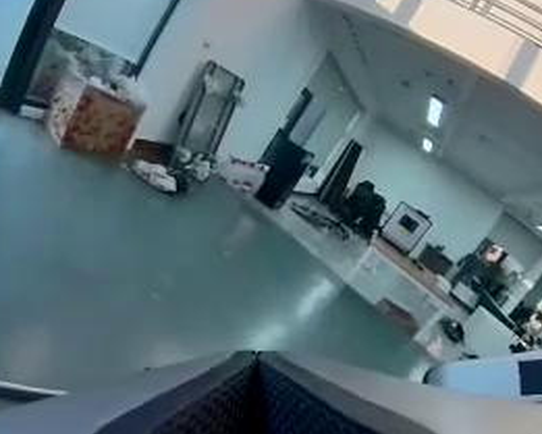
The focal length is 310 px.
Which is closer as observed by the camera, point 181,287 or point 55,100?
point 181,287

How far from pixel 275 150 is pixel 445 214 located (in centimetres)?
442.5

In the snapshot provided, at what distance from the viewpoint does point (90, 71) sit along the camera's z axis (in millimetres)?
2164

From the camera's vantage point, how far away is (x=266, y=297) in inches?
74.99

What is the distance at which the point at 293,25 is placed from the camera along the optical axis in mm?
3271

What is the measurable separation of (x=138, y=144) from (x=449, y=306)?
10.666 ft

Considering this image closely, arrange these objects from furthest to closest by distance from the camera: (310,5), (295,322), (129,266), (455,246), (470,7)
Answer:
(455,246) > (310,5) > (470,7) > (295,322) > (129,266)

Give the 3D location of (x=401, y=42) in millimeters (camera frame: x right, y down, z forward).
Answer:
(1642, -2130, 3447)

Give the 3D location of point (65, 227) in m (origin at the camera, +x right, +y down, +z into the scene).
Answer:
(-0.966, 0.057, 1.314)

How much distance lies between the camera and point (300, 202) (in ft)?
20.582

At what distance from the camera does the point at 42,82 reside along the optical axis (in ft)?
6.261

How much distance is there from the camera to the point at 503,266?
648.1 cm

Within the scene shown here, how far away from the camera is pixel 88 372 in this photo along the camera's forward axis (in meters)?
0.838

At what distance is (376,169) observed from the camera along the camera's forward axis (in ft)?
24.411

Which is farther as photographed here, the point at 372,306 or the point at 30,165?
the point at 372,306

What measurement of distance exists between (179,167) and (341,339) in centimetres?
201.3

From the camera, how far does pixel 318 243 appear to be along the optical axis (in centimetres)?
462.8

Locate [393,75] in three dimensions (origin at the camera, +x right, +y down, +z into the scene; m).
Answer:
(2.001, -2.256, 4.670)

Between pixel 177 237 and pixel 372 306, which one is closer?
pixel 177 237

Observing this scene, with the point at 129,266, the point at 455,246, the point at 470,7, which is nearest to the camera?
the point at 129,266

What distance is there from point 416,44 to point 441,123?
162.7 cm

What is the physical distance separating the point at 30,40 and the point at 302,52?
3.088 metres

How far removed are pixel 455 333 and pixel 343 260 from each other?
217.7cm
